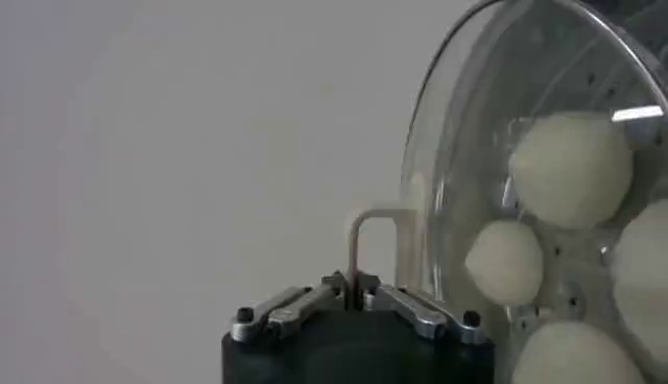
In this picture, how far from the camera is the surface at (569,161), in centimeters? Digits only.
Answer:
20.3
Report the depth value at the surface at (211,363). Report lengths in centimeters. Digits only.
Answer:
61.8
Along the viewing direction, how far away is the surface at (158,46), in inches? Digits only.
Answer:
21.0
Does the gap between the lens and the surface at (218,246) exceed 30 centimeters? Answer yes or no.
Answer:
Yes.
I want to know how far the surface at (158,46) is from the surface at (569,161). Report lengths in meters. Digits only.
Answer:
0.567
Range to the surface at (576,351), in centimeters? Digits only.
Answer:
19.6
